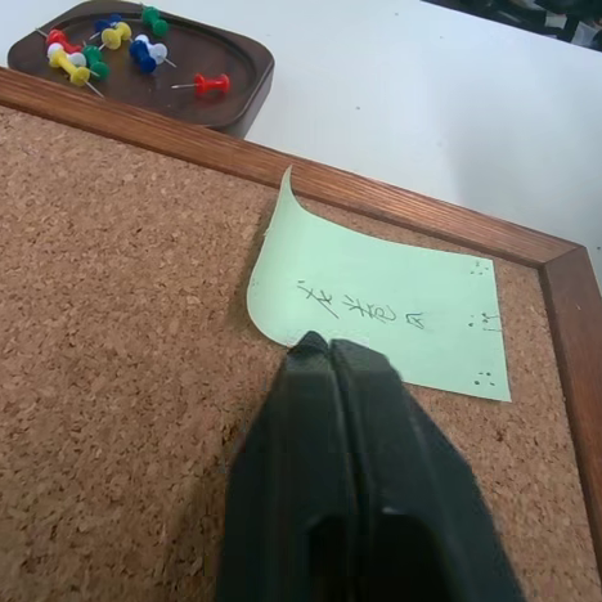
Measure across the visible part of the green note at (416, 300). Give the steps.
Actual span ≈ 6.8 cm
Edges: (261, 249), (502, 329)
Span in pixels = √((502 − 261)² + (329 − 249)²) = 254 px
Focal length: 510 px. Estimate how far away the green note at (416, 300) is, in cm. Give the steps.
Depth = focal length × actual span ÷ span in pixels = 510 × 6.8 ÷ 254 = 13.7 cm
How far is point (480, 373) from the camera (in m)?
0.12
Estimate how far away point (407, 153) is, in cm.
22.1
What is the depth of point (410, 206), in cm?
16.3
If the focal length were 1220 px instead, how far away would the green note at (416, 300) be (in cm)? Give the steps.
Depth = focal length × actual span ÷ span in pixels = 1220 × 6.8 ÷ 254 = 32.7 cm
